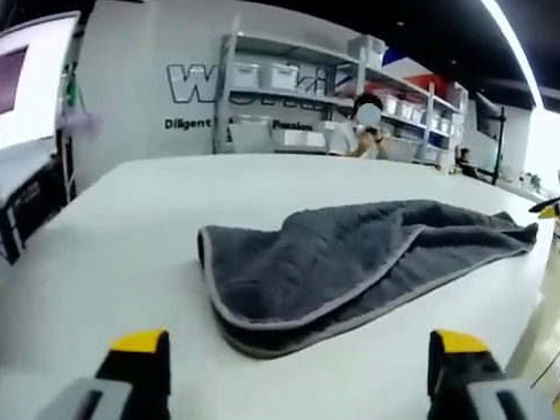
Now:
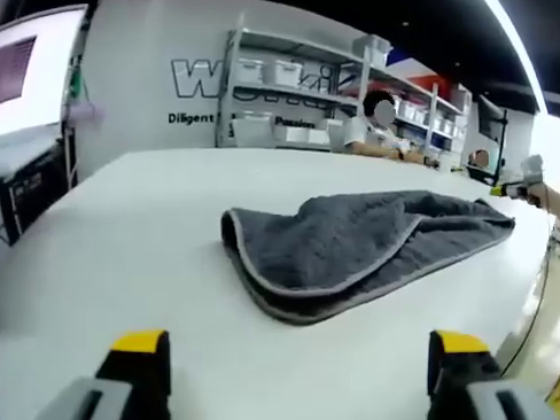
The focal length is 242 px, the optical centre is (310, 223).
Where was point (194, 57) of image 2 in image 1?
[189, 62]
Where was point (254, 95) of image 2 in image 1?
[250, 99]
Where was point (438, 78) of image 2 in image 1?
[434, 77]
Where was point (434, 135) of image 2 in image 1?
[431, 134]
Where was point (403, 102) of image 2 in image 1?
[400, 102]
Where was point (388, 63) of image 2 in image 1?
[384, 63]
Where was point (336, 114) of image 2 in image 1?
[334, 116]
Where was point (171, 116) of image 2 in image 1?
[168, 122]
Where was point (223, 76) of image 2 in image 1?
[219, 80]
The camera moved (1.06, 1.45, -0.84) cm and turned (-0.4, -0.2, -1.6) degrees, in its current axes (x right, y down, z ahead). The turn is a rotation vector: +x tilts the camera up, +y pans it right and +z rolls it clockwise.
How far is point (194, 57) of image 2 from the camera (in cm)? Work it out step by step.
Match in image 1: (189, 62)
Lens distortion: too large to triangulate
Depth by eye ≈ 194.0 cm
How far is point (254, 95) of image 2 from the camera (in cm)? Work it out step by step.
Match in image 1: (250, 99)
Lens distortion: too large to triangulate
Depth by eye ≈ 248.2 cm
